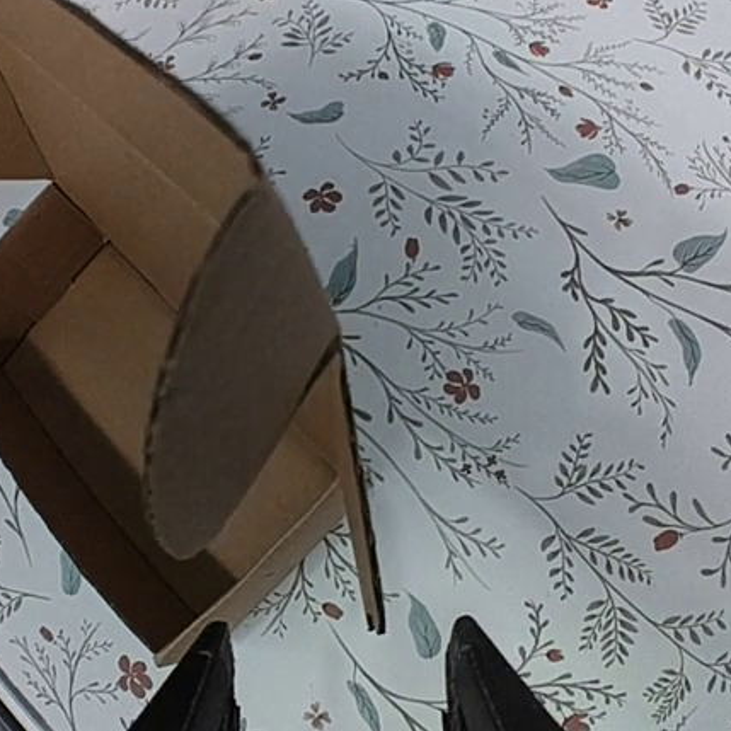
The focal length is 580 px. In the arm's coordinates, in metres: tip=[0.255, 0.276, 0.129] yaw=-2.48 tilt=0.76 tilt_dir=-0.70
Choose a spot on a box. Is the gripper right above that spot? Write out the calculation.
Box: at (142, 345)
Going straight down, the gripper lands at: (402, 581)
Error right in the image: about -0.110 m
Error up in the image: about 0.101 m
Image right, in the arm's axes = (cos(yaw), sin(yaw)) = (cos(-2.48), sin(-2.48)) = (-0.789, -0.614)
Image up, in the arm's axes = (-sin(yaw), cos(yaw)) = (0.614, -0.789)
Move = error right * image right + error up * image up = -0.110 * (-0.789, -0.614) + 0.101 * (0.614, -0.789) = (0.149, -0.012) m
Target = tip + move = (0.255, 0.276) + (0.149, -0.012) = (0.404, 0.264) m
Distance to move = sqrt(0.149^2 + (-0.012)^2) = 0.149 m
Lined up (within 0.02 m)? 0.149 >= 0.02, so no
